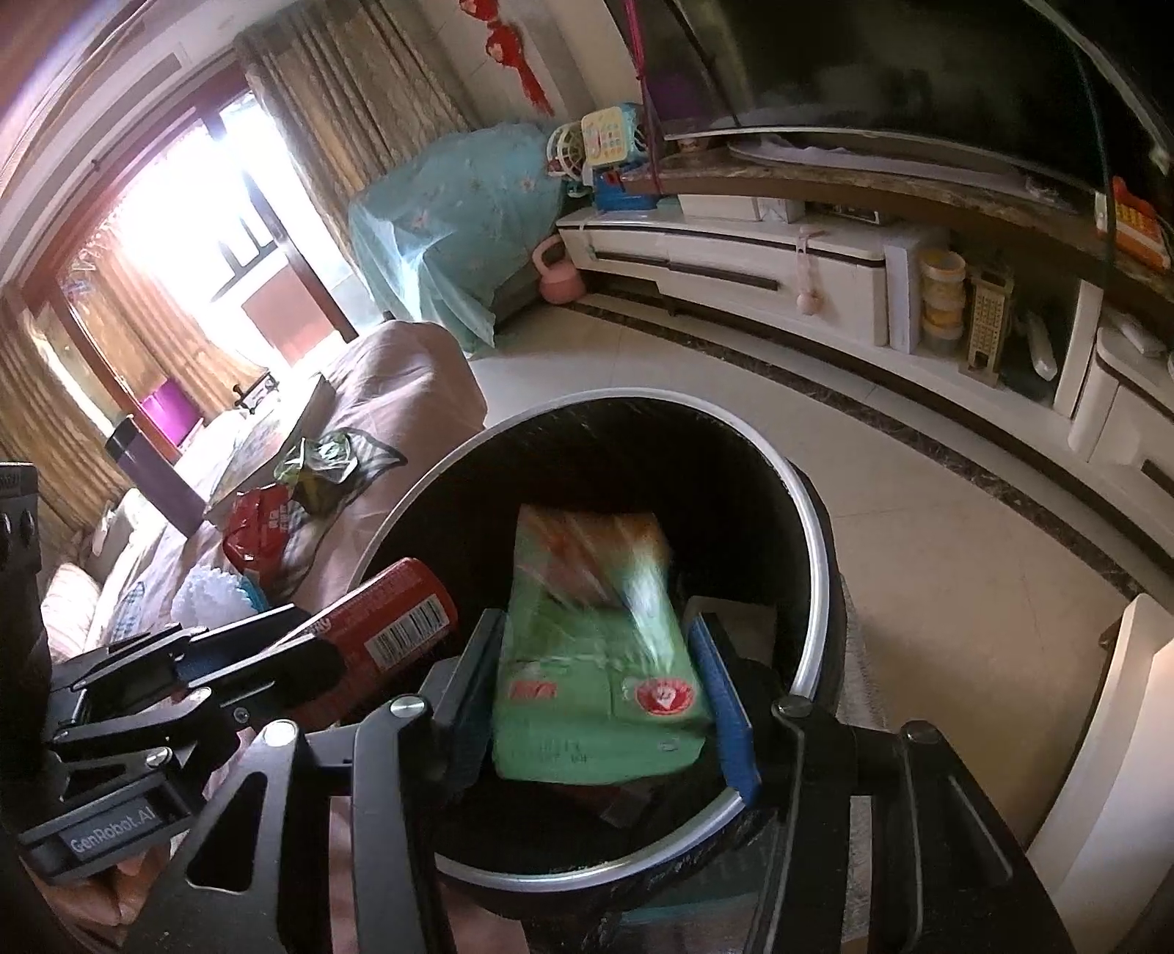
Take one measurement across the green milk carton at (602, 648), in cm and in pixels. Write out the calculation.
Physical span ≈ 4.3 cm
Opposite edges: (503, 642), (689, 655)
Apparent span = √((689 - 503)² + (655 - 642)²) = 186 px
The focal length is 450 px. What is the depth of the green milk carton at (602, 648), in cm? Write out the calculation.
Distance = focal length × physical span / apparent span = 450 × 4.3 / 186 = 10.4 cm
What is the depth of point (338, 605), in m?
0.144
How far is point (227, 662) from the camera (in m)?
0.115
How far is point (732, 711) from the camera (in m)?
0.078
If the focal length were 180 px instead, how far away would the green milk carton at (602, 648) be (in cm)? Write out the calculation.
Distance = focal length × physical span / apparent span = 180 × 4.3 / 186 = 4.2 cm
